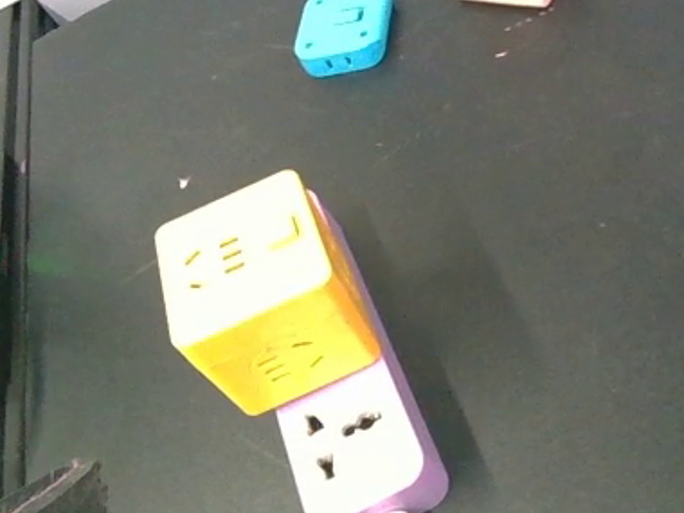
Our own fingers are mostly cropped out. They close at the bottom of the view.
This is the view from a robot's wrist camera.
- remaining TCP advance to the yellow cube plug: 13.8 centimetres.
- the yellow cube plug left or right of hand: Left.
